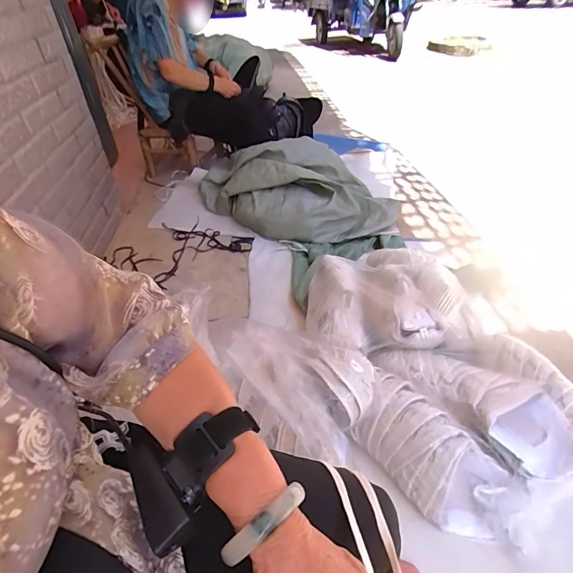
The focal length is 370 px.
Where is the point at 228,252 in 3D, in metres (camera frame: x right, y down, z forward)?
(-0.221, -0.131, 1.413)

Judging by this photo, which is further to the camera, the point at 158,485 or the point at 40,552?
the point at 158,485

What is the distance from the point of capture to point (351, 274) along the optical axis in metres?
1.028

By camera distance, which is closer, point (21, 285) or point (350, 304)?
point (21, 285)

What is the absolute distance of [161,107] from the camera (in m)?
1.636

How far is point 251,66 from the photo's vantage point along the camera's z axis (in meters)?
1.871

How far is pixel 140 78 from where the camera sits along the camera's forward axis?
1627mm

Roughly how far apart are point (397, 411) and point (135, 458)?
583 millimetres

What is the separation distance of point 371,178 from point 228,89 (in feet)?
2.656

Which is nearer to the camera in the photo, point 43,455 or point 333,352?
point 43,455

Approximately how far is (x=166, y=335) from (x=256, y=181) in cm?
133.1

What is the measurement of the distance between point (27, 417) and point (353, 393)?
0.586 meters

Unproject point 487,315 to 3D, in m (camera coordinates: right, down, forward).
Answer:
(0.653, 0.096, 1.200)

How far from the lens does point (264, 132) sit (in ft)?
5.503

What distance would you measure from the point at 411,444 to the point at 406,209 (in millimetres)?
1223

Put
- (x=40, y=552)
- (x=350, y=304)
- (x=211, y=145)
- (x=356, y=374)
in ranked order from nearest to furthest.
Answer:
(x=40, y=552), (x=356, y=374), (x=350, y=304), (x=211, y=145)

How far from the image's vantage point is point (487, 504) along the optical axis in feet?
2.316

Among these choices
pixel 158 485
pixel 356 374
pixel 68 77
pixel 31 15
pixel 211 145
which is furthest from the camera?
pixel 211 145

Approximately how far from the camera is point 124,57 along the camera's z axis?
1.751m

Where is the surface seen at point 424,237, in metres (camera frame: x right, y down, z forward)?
(0.574, -0.205, 1.537)

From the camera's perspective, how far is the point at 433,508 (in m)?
0.705

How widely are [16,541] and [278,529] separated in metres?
0.141

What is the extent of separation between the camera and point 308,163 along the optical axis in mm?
1525
